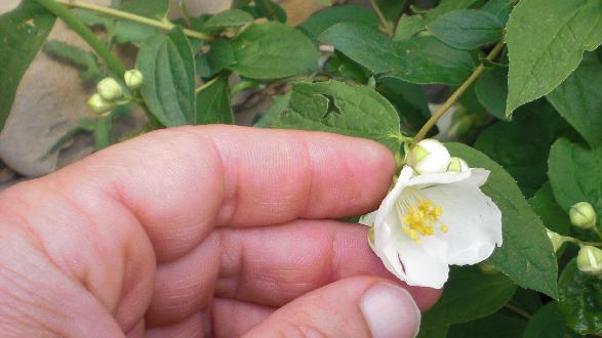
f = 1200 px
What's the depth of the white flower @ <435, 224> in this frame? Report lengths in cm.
30.5 centimeters
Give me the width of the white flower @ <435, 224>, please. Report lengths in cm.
3.1 centimeters
